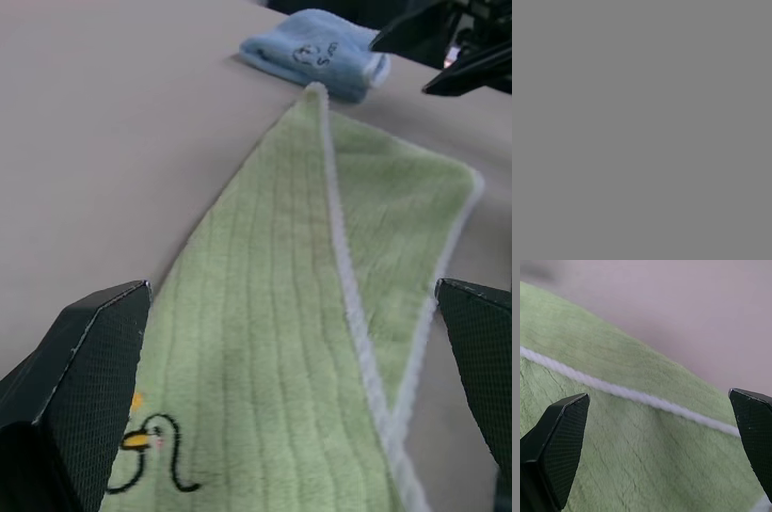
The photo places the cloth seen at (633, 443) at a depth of 15.2 centimeters.
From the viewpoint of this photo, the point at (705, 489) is 13.9 centimeters away.
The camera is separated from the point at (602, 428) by 15.7 centimeters.
